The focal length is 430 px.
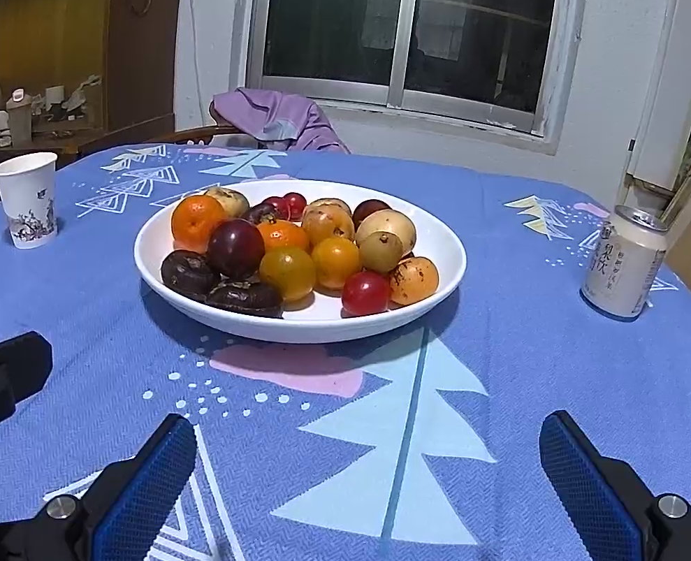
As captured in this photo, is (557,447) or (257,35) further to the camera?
(257,35)

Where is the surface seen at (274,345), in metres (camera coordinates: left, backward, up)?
(0.045, -0.267, -0.041)

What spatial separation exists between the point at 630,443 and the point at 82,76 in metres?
1.57

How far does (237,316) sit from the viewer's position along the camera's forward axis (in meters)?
0.23

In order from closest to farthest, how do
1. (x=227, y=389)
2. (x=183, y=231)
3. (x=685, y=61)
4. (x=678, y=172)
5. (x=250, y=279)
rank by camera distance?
(x=227, y=389)
(x=250, y=279)
(x=183, y=231)
(x=685, y=61)
(x=678, y=172)

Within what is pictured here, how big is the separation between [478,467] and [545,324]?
0.16 metres

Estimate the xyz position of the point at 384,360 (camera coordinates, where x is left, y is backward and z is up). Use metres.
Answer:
(-0.024, -0.262, -0.049)

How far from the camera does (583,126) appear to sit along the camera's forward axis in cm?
125.6

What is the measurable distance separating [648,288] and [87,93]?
1494 mm

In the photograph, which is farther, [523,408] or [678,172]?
[678,172]

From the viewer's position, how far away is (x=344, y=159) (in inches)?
24.69

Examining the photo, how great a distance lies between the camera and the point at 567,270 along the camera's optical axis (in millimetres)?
404

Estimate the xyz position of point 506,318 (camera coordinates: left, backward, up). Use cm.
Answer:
(-12.5, -31.6, -2.9)

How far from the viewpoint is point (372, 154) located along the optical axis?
4.769 ft

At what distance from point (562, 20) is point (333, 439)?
1.59 m

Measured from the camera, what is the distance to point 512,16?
4.072 feet

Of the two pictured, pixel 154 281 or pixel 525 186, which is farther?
pixel 525 186

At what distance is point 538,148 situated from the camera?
133.2 centimetres

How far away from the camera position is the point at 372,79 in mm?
1454

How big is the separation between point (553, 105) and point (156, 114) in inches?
55.17

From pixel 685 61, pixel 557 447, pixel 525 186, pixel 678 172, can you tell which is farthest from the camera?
pixel 678 172

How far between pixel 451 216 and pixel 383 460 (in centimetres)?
35.0

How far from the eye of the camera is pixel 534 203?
554mm
